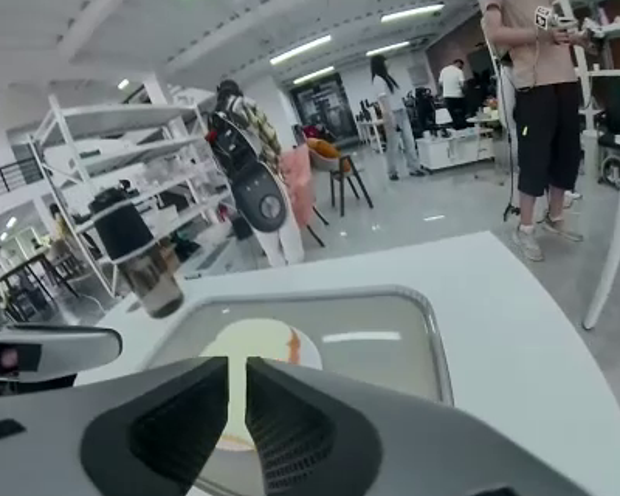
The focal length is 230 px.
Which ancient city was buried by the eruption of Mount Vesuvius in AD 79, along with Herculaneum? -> Pompeii
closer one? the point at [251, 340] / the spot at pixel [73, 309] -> point at [251, 340]
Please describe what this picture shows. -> A gripper is positioned over a rimmed tray holding a pale yellow item on a table, while several people stand in a large workspace with shelves and chairs behind it.
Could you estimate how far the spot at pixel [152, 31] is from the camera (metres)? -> 1.83
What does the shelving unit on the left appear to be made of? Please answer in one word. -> Metal
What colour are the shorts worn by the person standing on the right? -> The shorts are black.
